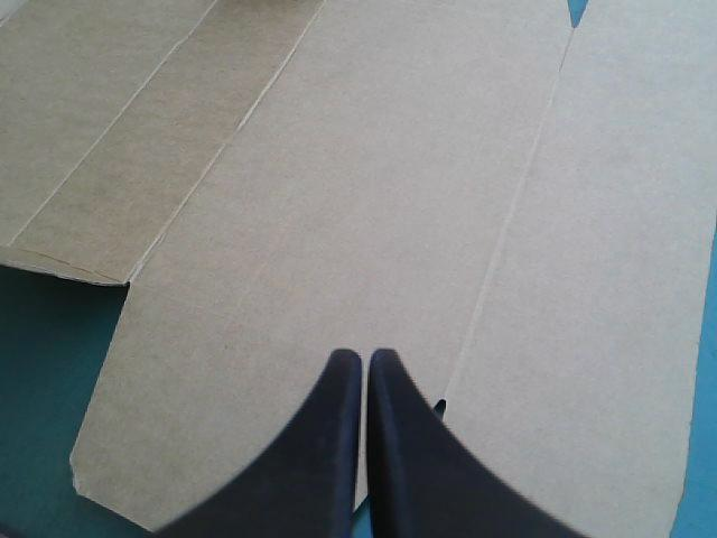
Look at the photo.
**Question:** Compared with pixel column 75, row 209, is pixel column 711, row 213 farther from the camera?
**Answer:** no

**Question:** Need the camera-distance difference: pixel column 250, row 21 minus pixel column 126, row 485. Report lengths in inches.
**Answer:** 6.7 inches

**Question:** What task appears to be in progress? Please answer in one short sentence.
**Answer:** The robot appears to be folding or unfolding a flat box.

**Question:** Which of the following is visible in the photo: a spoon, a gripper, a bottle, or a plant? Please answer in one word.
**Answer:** Gripper

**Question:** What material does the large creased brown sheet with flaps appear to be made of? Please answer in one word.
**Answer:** Cardboard

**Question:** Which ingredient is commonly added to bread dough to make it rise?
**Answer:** Yeast

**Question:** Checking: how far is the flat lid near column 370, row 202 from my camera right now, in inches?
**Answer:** 12.8 inches

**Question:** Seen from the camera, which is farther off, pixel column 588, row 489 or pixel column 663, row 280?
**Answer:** pixel column 663, row 280

